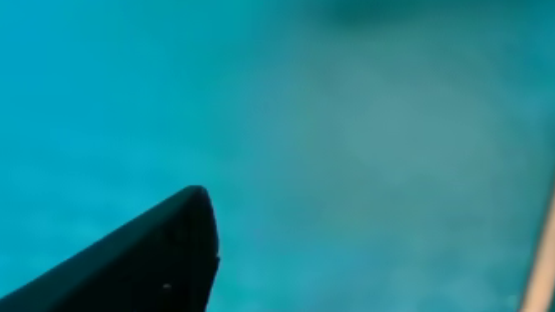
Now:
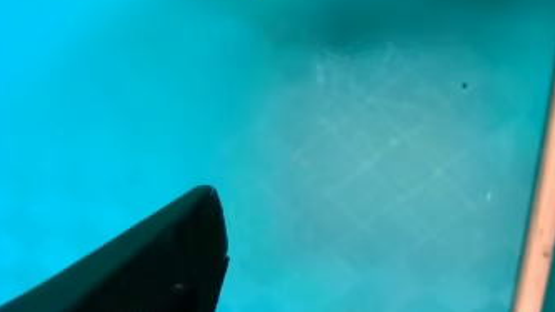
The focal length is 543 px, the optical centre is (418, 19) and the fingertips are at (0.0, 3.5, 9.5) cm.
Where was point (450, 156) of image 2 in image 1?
[470, 133]
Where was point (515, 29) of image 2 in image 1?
[550, 1]
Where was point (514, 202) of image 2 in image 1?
[538, 168]
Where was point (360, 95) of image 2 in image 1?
[379, 68]
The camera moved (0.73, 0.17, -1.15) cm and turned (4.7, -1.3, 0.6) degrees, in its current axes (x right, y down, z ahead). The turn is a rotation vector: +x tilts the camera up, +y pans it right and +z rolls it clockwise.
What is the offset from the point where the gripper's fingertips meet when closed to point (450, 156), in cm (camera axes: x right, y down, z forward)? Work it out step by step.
Same point in image 1: (470, 133)
Lens distortion: small
With the camera's turn undone = (470, 133) rotated by (-4.7, 1.3, -0.6) degrees = (485, 180)
Shift in x = 485 − 450 = 35 px
Pixels from centre = 485 − 418 = 67 px
Depth = (focal length × move right − pixels from centre × move ahead) / shift = (543 × 0.73 − 67 × (-1.15)) / 35 = (396.39 − (-77.05)) / 35 = 473.44 / 35 = 13.5 cm
Right of the camera = (x − centre x) × depth / focal length = (450 − 418) × 13.5 / 543 = 0.8 cm
Down from the camera = (y − centre y) × depth / focal length = (156 − 19) × 13.5 / 543 = 3.4 cm
From the fingertips = (right, down, depth) − fingertips = (0.8, 3.4, 13.5) − (0.0, 3.5, 9.5) = (0.8, -0.1, 4.0) cm
If I closed now, would that point be between the fingertips? no
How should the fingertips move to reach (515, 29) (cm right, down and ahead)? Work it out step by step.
Same point in image 1: (550, 1)
Lens distortion: small
With the camera's turn undone = (550, 1) rotated by (-4.7, 1.3, -0.6) degrees = (563, 44)
Shift in x = 563 − 515 = 48 px
Pixels from centre = 563 − 418 = 145 px
Depth = (focal length × move right − pixels from centre × move ahead) / shift = (543 × 0.73 − 145 × (-1.15)) / 48 = (396.39 − (-166.75)) / 48 = 563.14 / 48 = 11.7 cm
Right of the camera = (x − centre x) × depth / focal length = (515 − 418) × 11.7 / 543 = 2.1 cm
Down from the camera = (y − centre y) × depth / focal length = (29 − 19) × 11.7 / 543 = 0.2 cm
From the fingertips = (right, down, depth) − fingertips = (2.1, 0.2, 11.7) − (0.0, 3.5, 9.5) = (2.1, -3.3, 2.2) cm
If I closed now, would that point be between the fingertips? no
